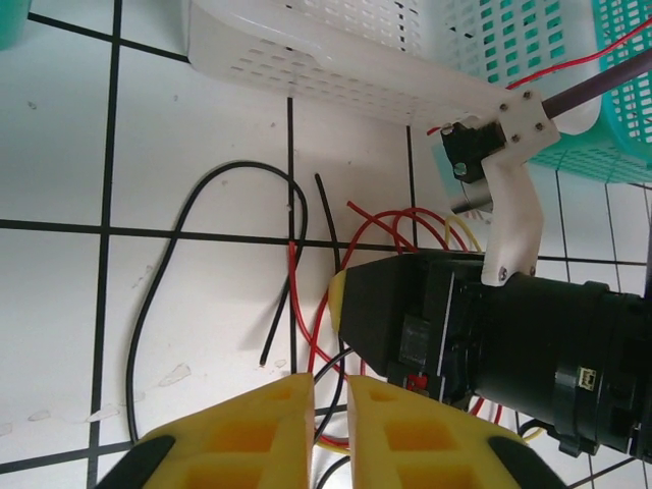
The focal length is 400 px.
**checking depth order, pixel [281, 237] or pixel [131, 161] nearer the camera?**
pixel [131, 161]

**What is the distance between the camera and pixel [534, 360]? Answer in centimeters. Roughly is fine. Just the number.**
14

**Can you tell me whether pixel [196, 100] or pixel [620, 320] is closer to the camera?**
pixel [620, 320]

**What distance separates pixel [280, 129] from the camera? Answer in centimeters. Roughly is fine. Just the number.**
25

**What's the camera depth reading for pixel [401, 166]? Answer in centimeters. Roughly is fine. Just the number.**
30

